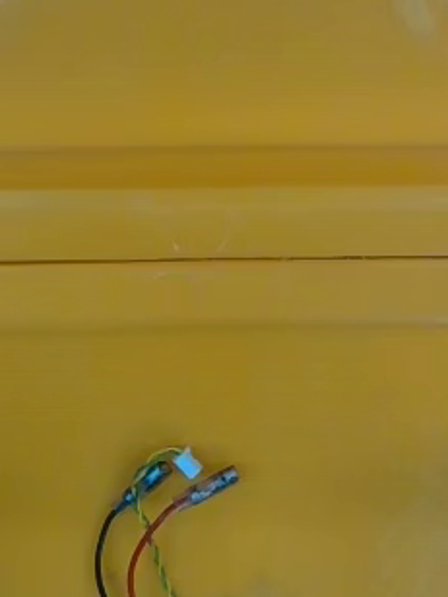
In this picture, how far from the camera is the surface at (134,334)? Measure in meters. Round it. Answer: 0.23
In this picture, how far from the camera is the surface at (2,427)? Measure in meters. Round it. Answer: 0.23
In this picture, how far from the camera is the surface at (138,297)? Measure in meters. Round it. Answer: 0.16
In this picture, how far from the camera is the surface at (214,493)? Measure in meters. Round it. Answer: 0.24
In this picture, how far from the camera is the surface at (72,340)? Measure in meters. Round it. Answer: 0.23
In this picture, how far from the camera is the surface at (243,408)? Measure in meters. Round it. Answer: 0.24
